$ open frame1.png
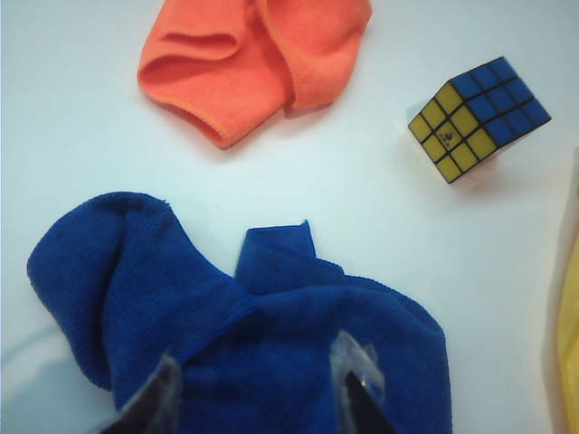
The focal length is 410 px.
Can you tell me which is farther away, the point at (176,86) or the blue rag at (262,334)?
The point at (176,86) is deeper.
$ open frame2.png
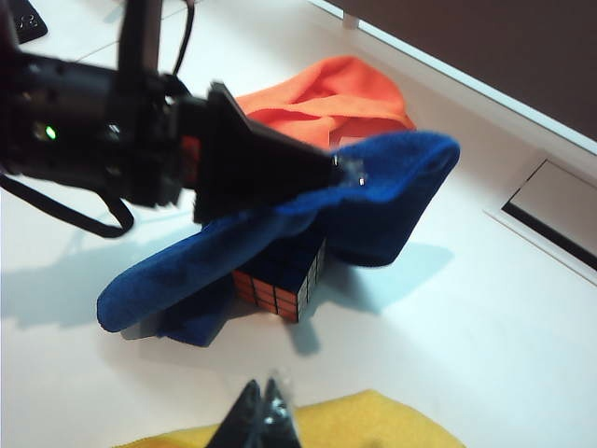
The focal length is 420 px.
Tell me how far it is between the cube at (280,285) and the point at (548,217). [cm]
Roughly 28.2 centimetres in a straight line.
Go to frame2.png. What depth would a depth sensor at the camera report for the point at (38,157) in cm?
Its depth is about 18.4 centimetres.
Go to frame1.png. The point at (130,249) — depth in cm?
21.8 centimetres from the camera.
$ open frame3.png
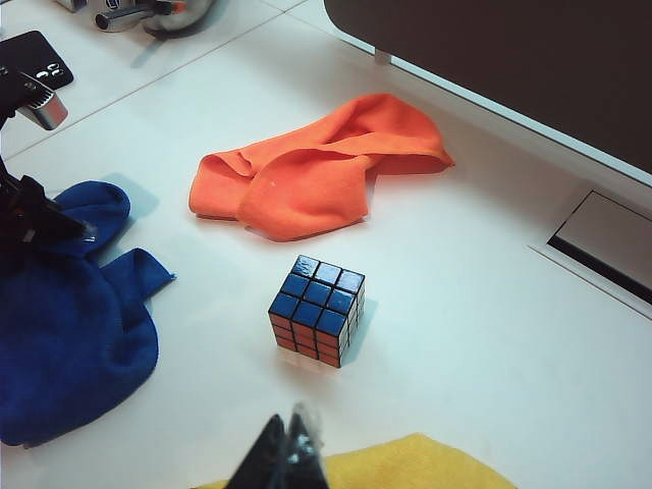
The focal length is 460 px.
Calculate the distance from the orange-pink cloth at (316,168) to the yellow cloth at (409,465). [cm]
Estimated: 29.0 centimetres.
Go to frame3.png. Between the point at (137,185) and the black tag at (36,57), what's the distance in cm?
31.7 centimetres
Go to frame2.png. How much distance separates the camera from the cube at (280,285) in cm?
Depth: 31.4 centimetres.
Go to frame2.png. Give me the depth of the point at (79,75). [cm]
18.2 centimetres or so.
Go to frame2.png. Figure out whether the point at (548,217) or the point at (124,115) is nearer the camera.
The point at (124,115) is nearer.
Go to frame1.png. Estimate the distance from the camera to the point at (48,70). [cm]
It's 27.5 centimetres away.
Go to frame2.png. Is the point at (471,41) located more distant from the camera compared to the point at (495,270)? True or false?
true
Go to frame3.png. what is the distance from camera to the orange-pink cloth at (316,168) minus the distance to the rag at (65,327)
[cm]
It's 9.1 centimetres deeper.
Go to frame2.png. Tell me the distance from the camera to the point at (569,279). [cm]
It's roughly 38.0 centimetres from the lens.
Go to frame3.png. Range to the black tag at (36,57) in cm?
65.3 centimetres from the camera.
